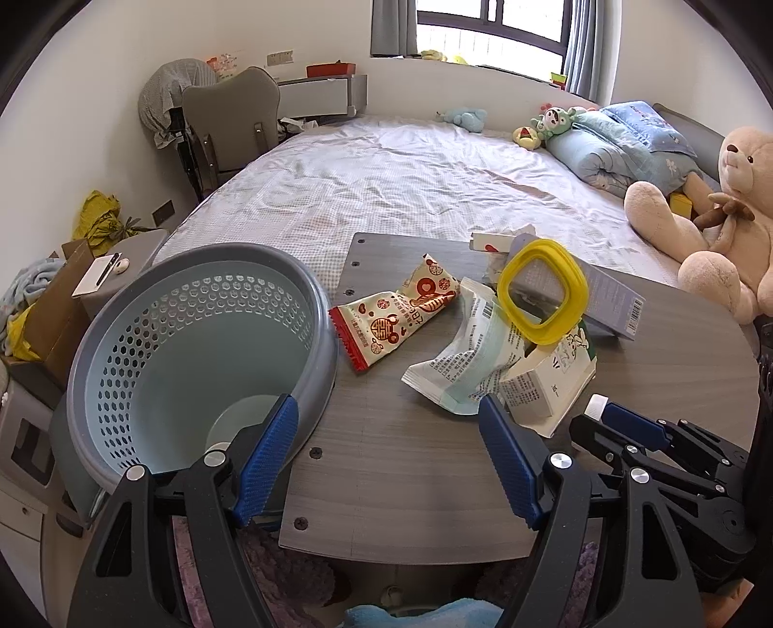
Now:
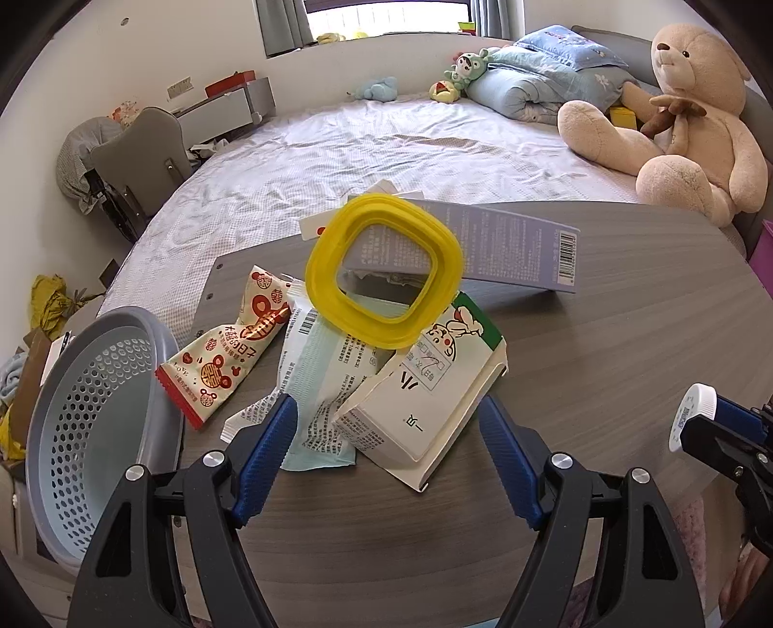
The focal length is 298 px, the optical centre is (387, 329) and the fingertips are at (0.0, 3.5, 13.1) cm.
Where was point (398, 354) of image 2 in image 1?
[540, 347]
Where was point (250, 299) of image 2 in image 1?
[418, 279]
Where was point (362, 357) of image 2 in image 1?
[519, 344]
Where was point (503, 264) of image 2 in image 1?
[600, 309]
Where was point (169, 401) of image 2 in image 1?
[335, 340]
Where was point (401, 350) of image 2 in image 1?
[542, 346]
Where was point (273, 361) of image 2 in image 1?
[430, 332]
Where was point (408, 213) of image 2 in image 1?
[563, 259]
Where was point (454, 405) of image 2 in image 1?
[571, 388]
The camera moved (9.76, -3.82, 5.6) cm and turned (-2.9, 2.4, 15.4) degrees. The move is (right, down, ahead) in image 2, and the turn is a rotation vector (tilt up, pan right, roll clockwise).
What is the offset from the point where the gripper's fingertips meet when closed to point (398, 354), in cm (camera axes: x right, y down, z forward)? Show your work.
Same point in image 1: (540, 347)
Lens distortion: too large to triangulate
Depth by eye ≈ 13.7 cm
Right of the camera = (x − centre x) × depth ÷ focal length = (398 − 387) × 13.7 ÷ 298 = 0.5 cm
Down from the camera = (y − centre y) × depth ÷ focal length = (354 − 329) × 13.7 ÷ 298 = 1.1 cm
Offset = (right, down, depth) − fingertips = (0.5, 1.1, 13.7) − (0.0, 3.5, 13.1) = (0.5, -2.4, 0.6) cm
Between the fingers? no
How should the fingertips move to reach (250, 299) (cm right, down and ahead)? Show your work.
Same point in image 1: (418, 279)
Lens distortion: too large to triangulate
Depth by eye ≈ 19.3 cm
Right of the camera ≈ -9.6 cm
Down from the camera ≈ -2.1 cm
Offset = (right, down, depth) − fingertips = (-9.6, -2.1, 19.3) − (0.0, 3.5, 13.1) = (-9.6, -5.6, 6.2) cm
Between the fingers? no
